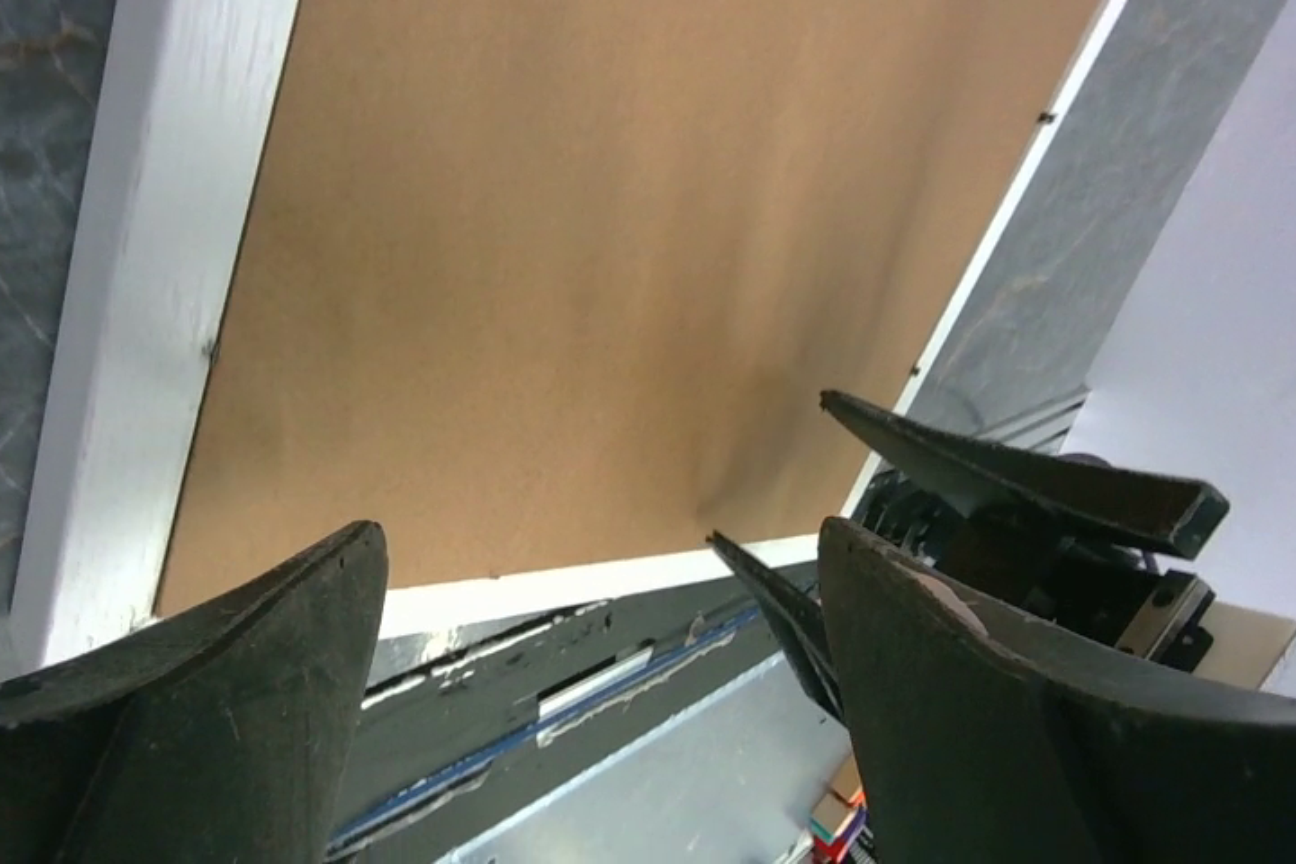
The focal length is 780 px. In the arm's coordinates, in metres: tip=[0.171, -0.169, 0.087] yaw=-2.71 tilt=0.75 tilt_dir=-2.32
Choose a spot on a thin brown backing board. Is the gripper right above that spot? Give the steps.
Thin brown backing board: pixel (625, 207)
Where the gripper would land: (441, 407)
Error right in the picture ≈ 0.059 m
Error up in the picture ≈ 0.035 m
Picture right, in the arm's axes = (cos(yaw), sin(yaw)) = (cos(-2.71), sin(-2.71)) = (-0.908, -0.418)
Picture up, in the arm's axes = (-sin(yaw), cos(yaw)) = (0.418, -0.908)
Move = error right × picture right + error up × picture up = 0.059 × (-0.908, -0.418) + 0.035 × (0.418, -0.908) = (-0.039, -0.056) m
Goal = tip + move = (0.171, -0.169) + (-0.039, -0.056) = (0.132, -0.225) m
Distance to move = √((-0.039)² + (-0.056)²) = 0.068 m
Lined up (within 0.02 m)? 0.068 ≥ 0.02, so no
